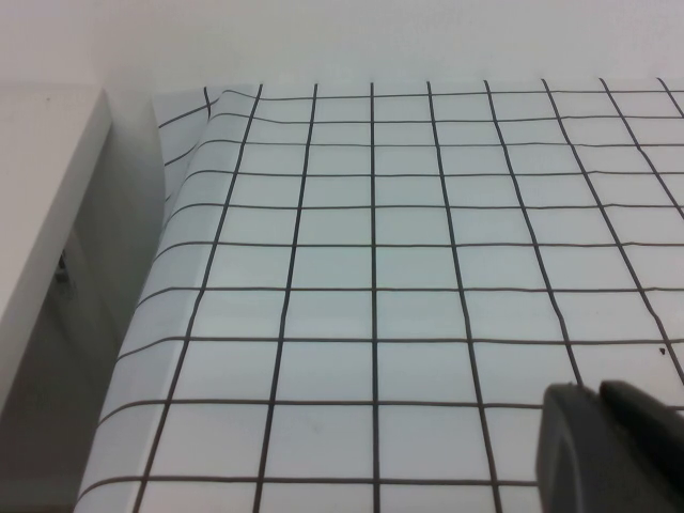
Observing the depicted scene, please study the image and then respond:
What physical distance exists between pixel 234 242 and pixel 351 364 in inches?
4.79

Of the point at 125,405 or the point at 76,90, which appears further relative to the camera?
the point at 76,90

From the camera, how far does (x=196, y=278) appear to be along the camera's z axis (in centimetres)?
37.3

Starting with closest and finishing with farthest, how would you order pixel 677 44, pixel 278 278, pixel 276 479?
pixel 276 479
pixel 278 278
pixel 677 44

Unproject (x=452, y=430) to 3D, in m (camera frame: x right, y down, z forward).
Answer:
(0.052, 0.074, 0.292)

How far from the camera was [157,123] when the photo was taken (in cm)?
56.7

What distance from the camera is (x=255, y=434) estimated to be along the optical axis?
0.290 m

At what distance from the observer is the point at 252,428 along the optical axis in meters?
0.293

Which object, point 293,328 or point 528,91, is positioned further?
point 528,91

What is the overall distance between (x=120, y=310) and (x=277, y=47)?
1.200 feet

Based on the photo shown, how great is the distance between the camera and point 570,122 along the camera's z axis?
0.500 metres

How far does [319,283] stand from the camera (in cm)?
36.6

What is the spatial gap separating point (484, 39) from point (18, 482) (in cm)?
68.6

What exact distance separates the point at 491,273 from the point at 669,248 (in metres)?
0.109

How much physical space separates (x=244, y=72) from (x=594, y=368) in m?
0.376

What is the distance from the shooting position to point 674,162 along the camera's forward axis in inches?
17.82

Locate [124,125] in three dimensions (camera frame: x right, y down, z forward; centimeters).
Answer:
(-19.3, -12.6, 58.7)

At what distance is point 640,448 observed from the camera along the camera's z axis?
8.6 cm

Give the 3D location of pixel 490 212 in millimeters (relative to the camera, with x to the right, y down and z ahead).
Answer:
(98, -34, 416)

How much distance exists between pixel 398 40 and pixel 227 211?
0.713ft

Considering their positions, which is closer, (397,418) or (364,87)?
(397,418)

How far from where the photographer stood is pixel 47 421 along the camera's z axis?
0.723 meters

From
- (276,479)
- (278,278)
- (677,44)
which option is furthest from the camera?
(677,44)
